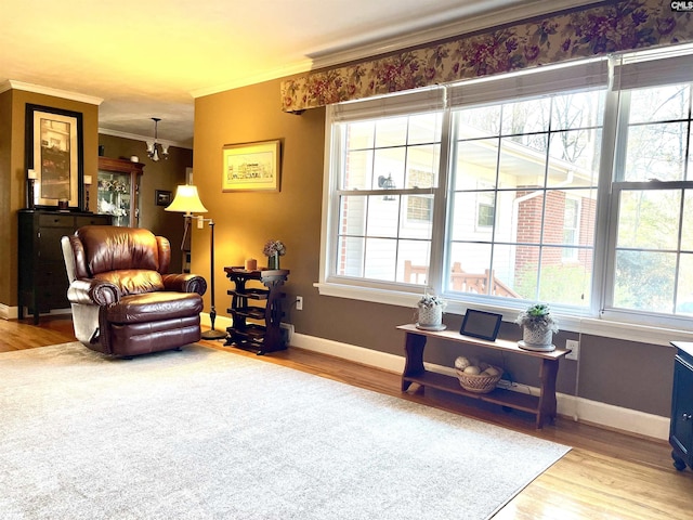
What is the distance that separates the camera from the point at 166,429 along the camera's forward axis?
2.57 m

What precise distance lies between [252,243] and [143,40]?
1.98 metres

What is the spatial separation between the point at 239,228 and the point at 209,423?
2.71 meters

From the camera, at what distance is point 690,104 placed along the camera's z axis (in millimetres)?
2705

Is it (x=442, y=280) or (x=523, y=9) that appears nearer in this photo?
(x=523, y=9)

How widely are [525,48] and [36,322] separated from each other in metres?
5.22

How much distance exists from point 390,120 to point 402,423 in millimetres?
2377

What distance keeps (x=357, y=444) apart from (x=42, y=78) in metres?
5.08

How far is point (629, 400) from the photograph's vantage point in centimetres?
284

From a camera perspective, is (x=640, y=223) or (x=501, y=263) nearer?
(x=640, y=223)

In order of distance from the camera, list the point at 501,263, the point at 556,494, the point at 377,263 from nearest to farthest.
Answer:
the point at 556,494
the point at 501,263
the point at 377,263

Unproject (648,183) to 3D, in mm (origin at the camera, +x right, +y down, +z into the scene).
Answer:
(1697, -429, 2811)

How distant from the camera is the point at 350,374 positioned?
3.77m

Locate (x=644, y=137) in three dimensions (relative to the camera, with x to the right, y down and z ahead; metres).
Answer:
(1.69, -0.70, 2.83)

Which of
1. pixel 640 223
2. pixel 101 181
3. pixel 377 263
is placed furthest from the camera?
pixel 101 181

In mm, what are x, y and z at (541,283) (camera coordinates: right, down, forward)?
(1259, 150, 3219)

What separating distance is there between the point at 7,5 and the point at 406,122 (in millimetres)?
2925

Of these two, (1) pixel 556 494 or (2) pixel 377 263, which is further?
(2) pixel 377 263

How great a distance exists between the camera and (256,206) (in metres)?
4.92

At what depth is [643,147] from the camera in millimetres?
2836

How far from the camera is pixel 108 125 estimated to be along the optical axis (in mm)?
7461

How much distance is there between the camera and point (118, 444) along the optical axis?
7.76ft

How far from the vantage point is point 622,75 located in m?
2.84
